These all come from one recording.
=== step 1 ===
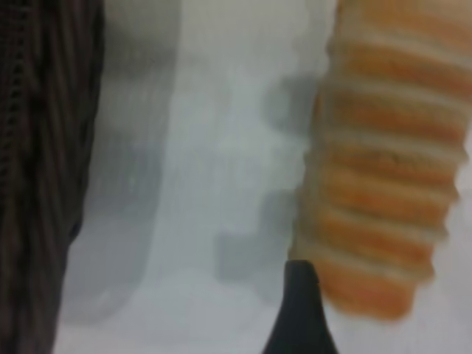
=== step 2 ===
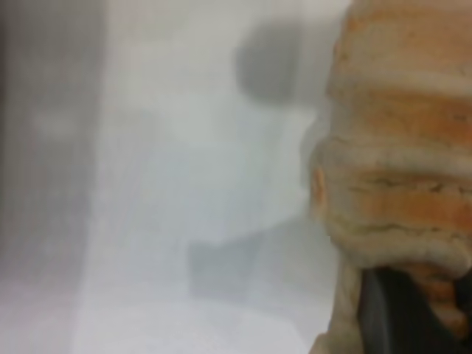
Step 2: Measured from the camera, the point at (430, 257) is 10 centimeters away.
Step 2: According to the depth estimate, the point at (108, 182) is 18 centimeters from the camera.
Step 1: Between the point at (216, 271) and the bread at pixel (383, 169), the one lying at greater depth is the point at (216, 271).
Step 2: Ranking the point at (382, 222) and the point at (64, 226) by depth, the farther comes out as the point at (64, 226).
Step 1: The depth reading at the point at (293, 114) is 22 centimeters.
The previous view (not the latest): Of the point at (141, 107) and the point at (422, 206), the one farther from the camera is the point at (141, 107).
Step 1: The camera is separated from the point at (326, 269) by 18 centimeters.
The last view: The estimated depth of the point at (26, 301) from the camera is 19 centimeters.
